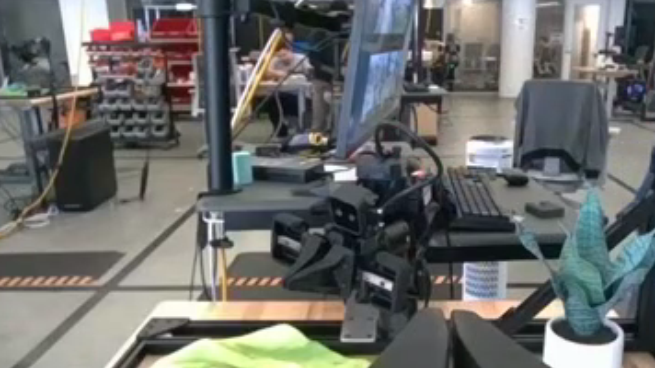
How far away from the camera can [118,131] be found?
519.3cm

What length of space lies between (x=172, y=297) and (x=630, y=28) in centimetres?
386.6

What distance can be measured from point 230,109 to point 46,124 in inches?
147.90

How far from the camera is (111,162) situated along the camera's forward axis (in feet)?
14.662

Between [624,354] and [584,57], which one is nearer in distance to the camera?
[624,354]

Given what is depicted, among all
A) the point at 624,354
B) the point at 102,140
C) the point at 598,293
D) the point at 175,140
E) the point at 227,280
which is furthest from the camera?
the point at 175,140

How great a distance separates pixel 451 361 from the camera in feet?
0.284

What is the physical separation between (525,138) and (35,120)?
3.265 metres

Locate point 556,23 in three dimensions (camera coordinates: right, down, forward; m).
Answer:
(1.793, -1.257, 4.580)

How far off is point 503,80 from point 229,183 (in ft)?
12.882

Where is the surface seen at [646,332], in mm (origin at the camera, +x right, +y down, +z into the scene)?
(420, 194, 730)

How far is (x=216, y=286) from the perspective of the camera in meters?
1.155

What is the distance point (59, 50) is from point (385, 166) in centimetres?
508.9

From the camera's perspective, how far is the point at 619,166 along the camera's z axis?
364.6 centimetres

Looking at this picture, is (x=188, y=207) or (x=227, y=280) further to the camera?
(x=188, y=207)

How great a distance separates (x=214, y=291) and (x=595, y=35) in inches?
170.72

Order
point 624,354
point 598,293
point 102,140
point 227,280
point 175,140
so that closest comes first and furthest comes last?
point 598,293, point 624,354, point 227,280, point 102,140, point 175,140

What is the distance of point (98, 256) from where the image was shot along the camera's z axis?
10.526 feet

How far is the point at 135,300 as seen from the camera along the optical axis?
2.717m

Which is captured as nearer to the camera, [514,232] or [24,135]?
[514,232]

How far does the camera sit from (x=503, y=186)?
49.81 inches

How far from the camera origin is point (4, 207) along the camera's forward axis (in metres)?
4.135

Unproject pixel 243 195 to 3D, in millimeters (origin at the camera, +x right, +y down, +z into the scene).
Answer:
(-156, 25, 1166)
